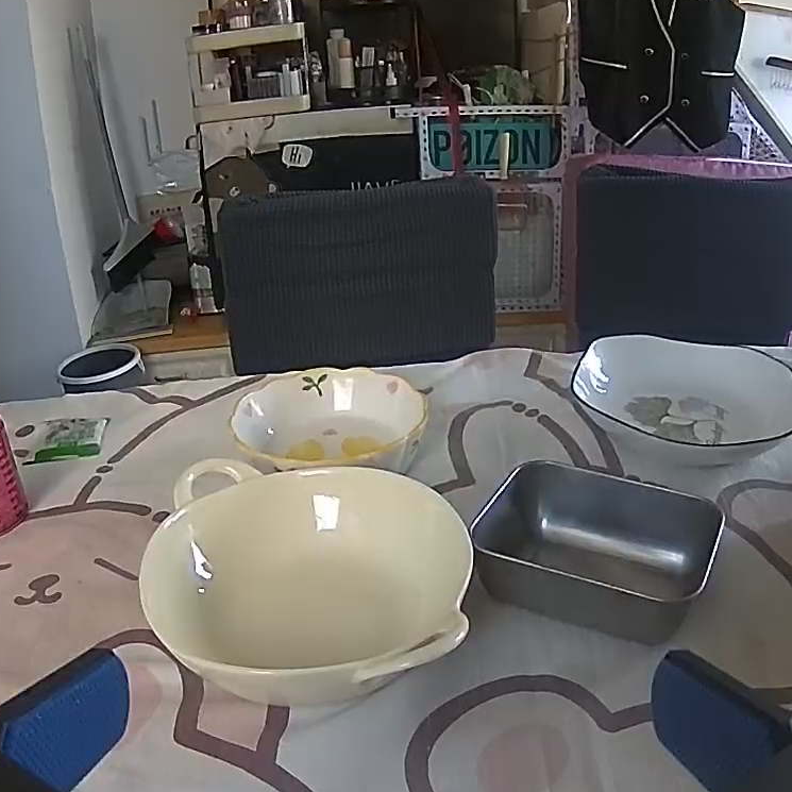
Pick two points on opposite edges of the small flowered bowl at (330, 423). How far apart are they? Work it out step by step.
Actual size ≈ 14.9 cm
Edge pixels: (232, 418), (426, 421)
Apparent size = √((426 − 232)² + (421 − 418)²) = 194 px
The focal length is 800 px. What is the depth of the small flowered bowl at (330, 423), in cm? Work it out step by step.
Depth = focal length × actual size / apparent size = 800 × 14.9 / 194 = 61.4 cm
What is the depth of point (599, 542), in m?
0.498
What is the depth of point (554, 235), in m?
2.144
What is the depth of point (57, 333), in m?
2.223
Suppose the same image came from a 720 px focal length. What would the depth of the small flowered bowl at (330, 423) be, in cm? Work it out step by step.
Depth = focal length × actual size / apparent size = 720 × 14.9 / 194 = 55.3 cm
